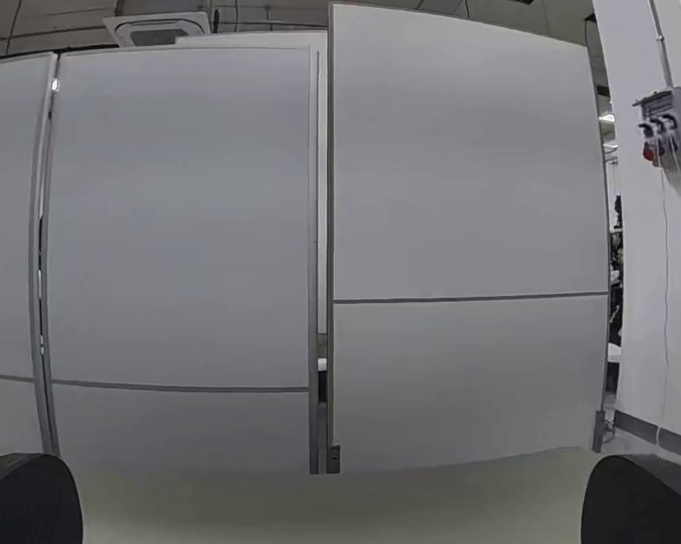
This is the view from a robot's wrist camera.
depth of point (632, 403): 2.21 m.
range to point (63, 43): 6.63 m.
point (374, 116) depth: 1.52 m.
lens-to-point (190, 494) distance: 0.96 m.
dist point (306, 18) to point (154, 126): 7.03 m.
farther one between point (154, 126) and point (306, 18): Point (306, 18).
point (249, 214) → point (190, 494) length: 0.89 m.
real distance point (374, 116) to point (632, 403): 2.17 m.
